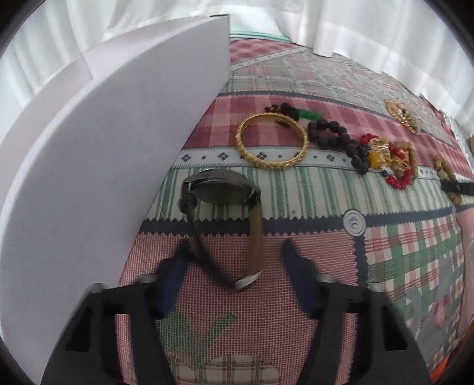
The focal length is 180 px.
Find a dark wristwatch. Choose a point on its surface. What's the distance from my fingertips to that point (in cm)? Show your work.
Where the fingertips would meet: pixel (235, 243), depth ≈ 13.1 cm
Dark wristwatch: pixel (220, 192), depth ≈ 11.5 cm
Forward = object depth - fingertip depth = 11.5 - 13.1 = -1.6 cm
Right of the fingertips ≈ -0.9 cm
Down from the fingertips ≈ -3.7 cm
Distance = sqrt(forward^2 + right^2 + down^2) = sqrt((-1.6)^2 + (-0.9)^2 + (-3.7)^2) = 4.1 cm
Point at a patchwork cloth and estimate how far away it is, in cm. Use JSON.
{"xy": [286, 335], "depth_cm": 8.9}
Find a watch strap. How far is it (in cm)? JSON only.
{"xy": [254, 237], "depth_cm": 11.7}
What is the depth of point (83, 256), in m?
0.069
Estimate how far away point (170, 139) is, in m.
0.134
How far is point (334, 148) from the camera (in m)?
0.155
